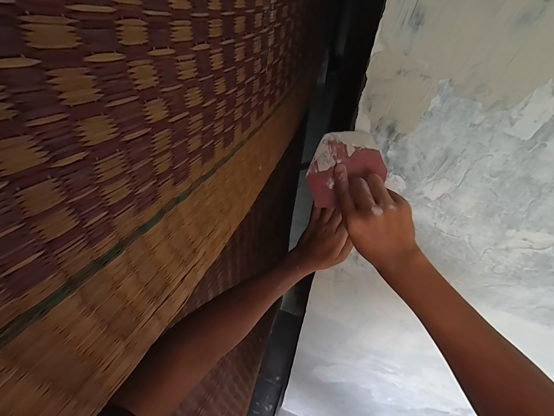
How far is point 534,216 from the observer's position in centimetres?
34.8

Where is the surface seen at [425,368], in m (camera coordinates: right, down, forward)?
(0.364, 0.394, 0.648)

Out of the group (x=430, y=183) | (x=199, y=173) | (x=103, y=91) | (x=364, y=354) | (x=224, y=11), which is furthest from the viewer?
(x=364, y=354)

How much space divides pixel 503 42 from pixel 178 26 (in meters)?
0.31

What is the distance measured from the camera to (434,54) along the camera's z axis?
0.28 meters

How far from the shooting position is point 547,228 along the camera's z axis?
0.35 m

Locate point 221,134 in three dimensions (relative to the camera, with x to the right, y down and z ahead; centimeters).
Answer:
(-4.5, -5.9, 21.2)

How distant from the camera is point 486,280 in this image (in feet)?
1.43

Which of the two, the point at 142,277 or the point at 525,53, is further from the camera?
the point at 525,53

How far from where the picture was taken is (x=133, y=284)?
16.4 cm

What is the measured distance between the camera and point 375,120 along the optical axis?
13.52 inches

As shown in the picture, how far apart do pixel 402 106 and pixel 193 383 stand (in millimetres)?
429

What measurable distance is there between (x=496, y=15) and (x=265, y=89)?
228 millimetres

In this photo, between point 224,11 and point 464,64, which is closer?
point 224,11

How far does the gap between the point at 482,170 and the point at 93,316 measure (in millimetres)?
422

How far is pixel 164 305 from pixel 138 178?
0.12m

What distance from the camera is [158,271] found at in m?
0.18

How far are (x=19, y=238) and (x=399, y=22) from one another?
350 millimetres

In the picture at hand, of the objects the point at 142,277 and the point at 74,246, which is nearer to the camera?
the point at 74,246

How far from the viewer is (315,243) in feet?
1.52

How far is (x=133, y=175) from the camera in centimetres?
13.4

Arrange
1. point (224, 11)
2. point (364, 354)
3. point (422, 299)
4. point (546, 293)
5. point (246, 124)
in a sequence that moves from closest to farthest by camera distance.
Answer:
point (224, 11) < point (246, 124) < point (422, 299) < point (546, 293) < point (364, 354)

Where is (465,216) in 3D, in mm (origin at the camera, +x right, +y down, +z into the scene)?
(273, 13, 381)
